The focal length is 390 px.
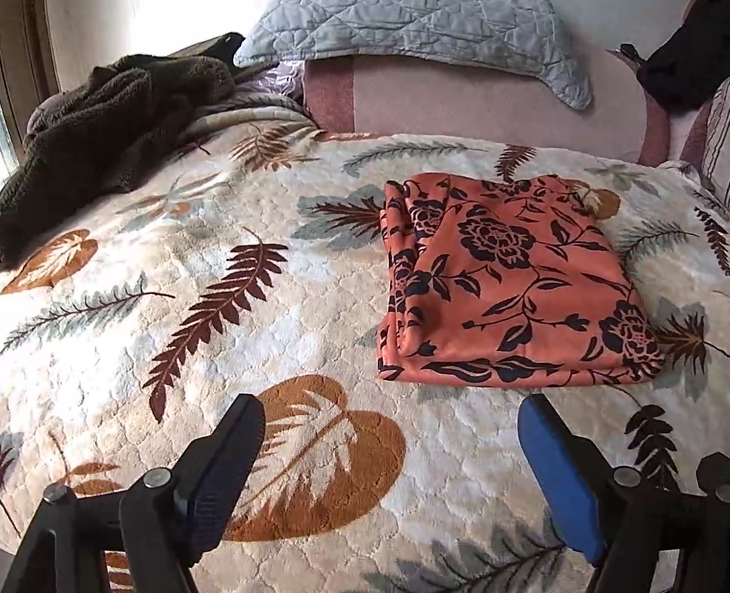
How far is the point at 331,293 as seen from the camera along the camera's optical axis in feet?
1.175

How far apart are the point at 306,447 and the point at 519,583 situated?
0.172m

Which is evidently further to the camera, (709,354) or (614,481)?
(709,354)

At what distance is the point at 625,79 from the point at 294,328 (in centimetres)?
85.4

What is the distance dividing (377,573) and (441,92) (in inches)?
28.24

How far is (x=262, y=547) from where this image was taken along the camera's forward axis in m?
0.199

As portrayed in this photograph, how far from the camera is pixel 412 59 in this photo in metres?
0.603

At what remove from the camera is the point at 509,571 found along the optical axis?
0.188 m

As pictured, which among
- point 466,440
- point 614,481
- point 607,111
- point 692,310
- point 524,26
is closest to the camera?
point 614,481

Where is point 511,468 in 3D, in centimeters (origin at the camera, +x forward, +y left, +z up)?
(23.3, -9.9, -11.9)

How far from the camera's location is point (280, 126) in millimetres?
626

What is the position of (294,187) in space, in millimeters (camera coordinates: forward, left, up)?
(505, 96, 147)

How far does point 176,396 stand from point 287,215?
10.19 inches

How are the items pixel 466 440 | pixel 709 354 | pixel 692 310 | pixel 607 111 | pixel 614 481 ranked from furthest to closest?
1. pixel 607 111
2. pixel 692 310
3. pixel 709 354
4. pixel 466 440
5. pixel 614 481

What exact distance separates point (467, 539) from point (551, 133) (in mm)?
727

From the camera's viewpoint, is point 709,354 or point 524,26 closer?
point 709,354

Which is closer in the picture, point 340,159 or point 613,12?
point 340,159

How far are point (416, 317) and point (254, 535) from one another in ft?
0.599

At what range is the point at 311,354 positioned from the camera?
0.304 m

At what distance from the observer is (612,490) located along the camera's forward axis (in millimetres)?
62

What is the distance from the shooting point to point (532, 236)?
1.156 ft

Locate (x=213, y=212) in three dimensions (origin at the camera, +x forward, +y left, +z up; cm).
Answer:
(43.8, 18.5, 10.1)

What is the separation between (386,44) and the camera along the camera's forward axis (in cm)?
55.0
